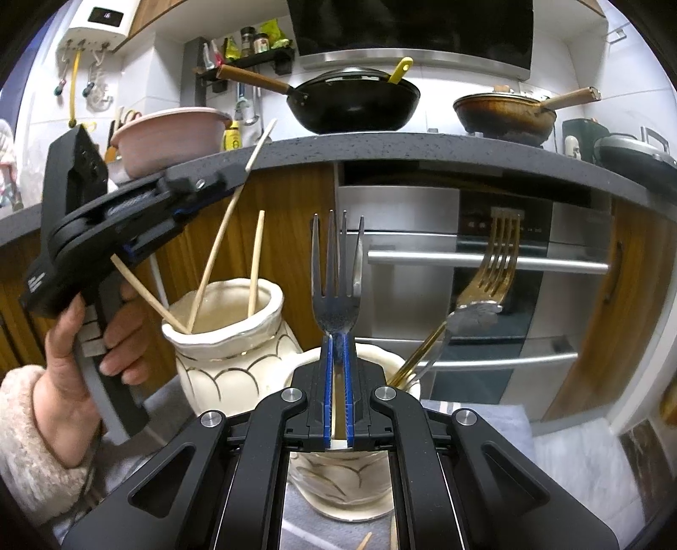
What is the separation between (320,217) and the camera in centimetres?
42.8

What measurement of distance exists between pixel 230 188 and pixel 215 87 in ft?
3.650

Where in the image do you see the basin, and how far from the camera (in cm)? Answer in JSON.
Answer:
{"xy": [166, 136], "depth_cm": 37.1}

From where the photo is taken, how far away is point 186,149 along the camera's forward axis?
1.376 ft

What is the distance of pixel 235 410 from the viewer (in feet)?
0.423

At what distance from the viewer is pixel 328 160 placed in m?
0.364

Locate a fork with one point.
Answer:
[495, 266]

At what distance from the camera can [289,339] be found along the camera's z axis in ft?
0.539

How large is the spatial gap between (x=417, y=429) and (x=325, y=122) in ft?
2.143

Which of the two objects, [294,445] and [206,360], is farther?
[206,360]

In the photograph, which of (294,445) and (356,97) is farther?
(356,97)

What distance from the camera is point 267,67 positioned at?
761 mm

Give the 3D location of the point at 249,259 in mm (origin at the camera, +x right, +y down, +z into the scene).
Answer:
(-175, -38, 485)

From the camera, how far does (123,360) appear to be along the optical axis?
0.115 meters

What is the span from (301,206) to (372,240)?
13.4cm

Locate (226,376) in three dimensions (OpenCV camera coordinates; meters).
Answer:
(-0.062, 0.053, 0.126)

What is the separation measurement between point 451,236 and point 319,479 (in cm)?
39.4

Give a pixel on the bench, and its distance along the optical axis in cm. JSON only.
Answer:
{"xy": [380, 149], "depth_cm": 34.3}

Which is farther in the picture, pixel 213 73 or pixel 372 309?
pixel 213 73

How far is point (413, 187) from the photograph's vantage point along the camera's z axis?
382 millimetres
